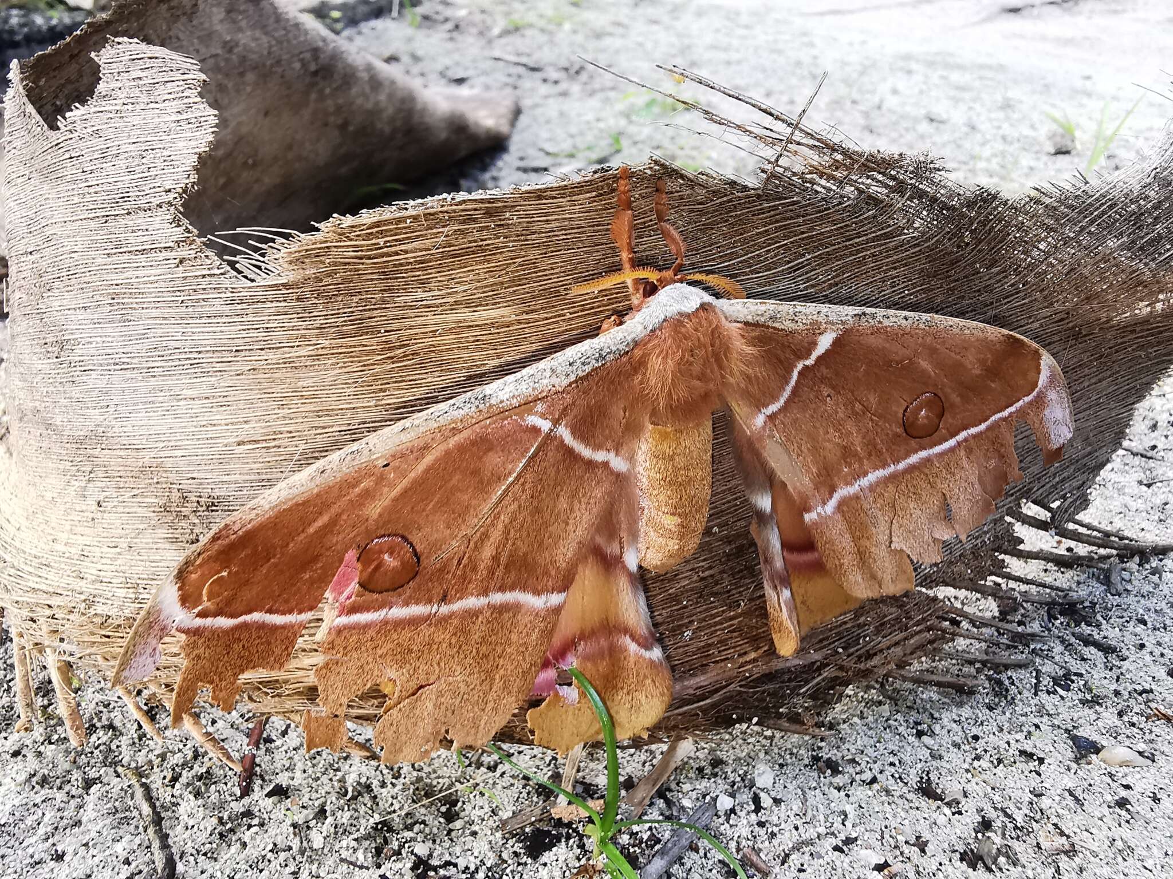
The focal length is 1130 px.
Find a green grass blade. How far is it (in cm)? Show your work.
Location: (610, 751)
Edge pixels: (576, 668), (609, 835)
Span in the image = sqrt((609 - 576)^2 + (835 - 668)^2) = 170 px
Actual span ≈ 2.3 cm
Distance = focal length * actual span / span in the image = 1130 * 2.3 / 170 = 15.3 cm
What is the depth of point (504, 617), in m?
0.14
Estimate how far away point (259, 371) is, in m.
0.14
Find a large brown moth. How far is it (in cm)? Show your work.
Location: (606, 499)
Edge pixels: (114, 675), (1050, 359)
Span in the image = sqrt((1050 - 114)^2 + (675 - 359)^2) = 988 px
Actual span ≈ 12.3 cm
Distance = focal length * actual span / span in the image = 1130 * 12.3 / 988 = 14.1 cm
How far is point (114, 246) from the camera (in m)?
0.15
